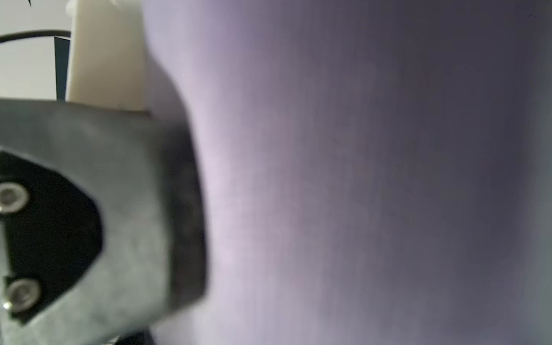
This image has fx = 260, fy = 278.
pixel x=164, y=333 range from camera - 0.061 metres
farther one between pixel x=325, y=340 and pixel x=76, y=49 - pixel x=76, y=49
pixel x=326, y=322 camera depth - 0.051 metres
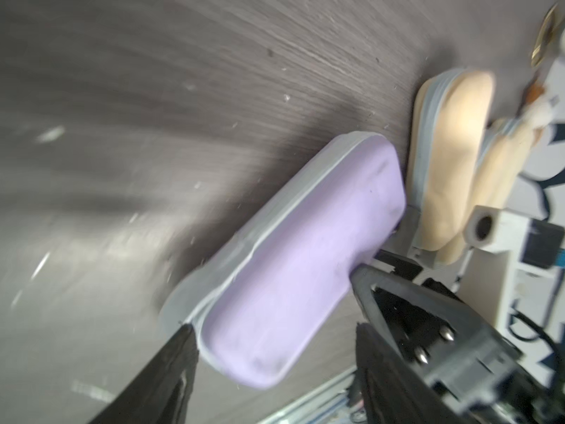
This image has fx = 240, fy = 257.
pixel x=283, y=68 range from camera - 0.137 metres
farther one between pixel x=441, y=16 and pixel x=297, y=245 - pixel x=441, y=16
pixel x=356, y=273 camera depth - 0.166 metres
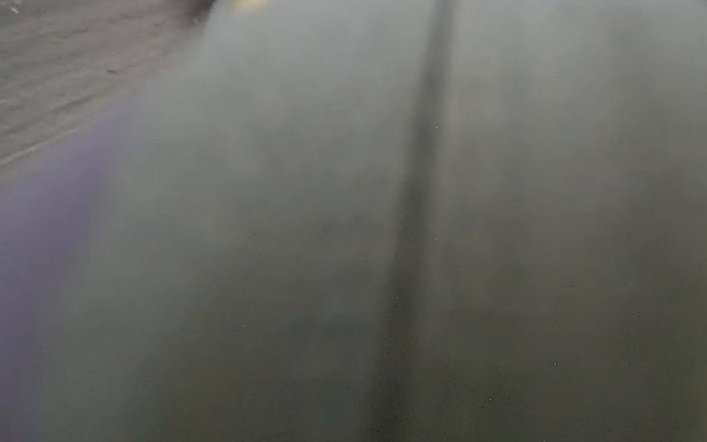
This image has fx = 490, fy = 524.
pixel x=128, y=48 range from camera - 0.279 metres
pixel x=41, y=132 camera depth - 0.242 metres
